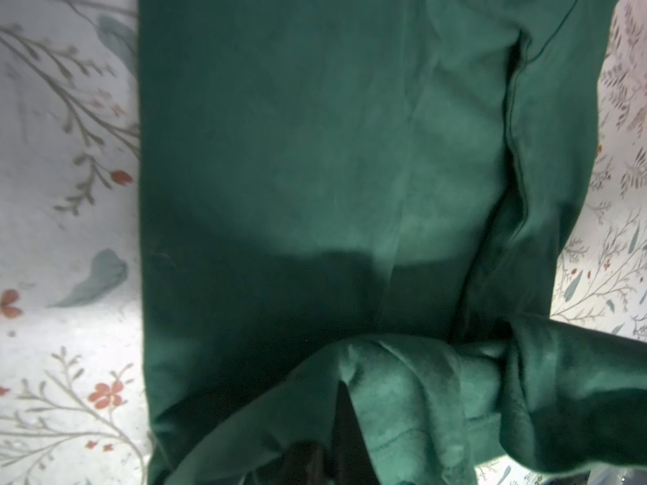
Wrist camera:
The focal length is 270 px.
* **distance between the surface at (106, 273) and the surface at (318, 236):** 3.3 inches.
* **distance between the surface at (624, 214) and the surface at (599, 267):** 2.2 inches.
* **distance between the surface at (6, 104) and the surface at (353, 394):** 5.7 inches.
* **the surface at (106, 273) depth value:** 4.2 inches.
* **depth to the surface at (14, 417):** 4.1 inches.
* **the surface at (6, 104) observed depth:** 3.4 inches.
